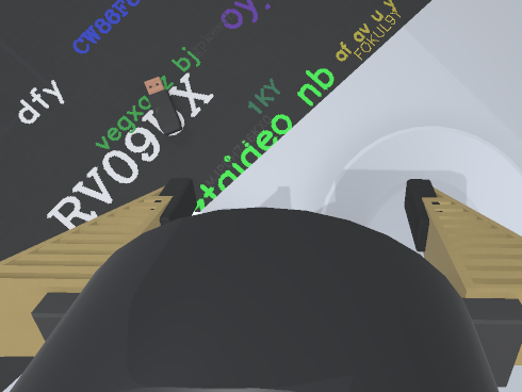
Query: Are my fingertips within 44 cm of the USB stick?
Result: Yep.
Query: I want to know how far the surface at (28, 84) is from the camera. Report lengths in centimetres.
Result: Around 30.7 cm.
Query: How far do the arm's fingertips sit from the surface at (47, 180)? Report lengths in centimetres.
Result: That's about 26.4 cm.
Query: What left-right shift would put the TCP in line with the surface at (28, 84)? Report lengths in centimetres.
Result: 22.4 cm left.
